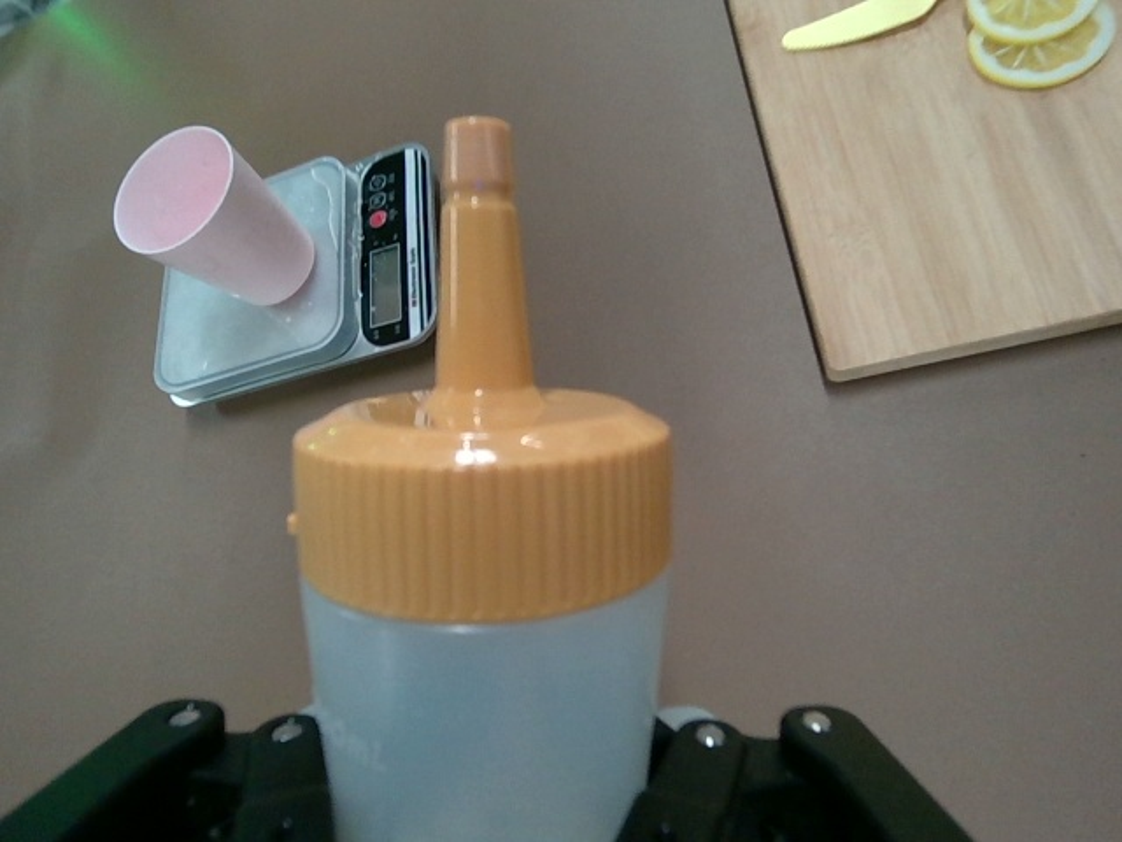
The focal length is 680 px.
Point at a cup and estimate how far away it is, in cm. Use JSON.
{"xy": [181, 185], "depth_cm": 37.2}
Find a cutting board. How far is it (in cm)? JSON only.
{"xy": [952, 200], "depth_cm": 32.0}
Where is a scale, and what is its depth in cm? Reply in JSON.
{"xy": [363, 306], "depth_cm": 41.3}
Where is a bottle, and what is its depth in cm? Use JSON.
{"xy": [481, 521], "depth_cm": 6.7}
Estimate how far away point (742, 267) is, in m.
0.362
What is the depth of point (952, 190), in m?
0.321
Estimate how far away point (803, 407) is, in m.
0.330
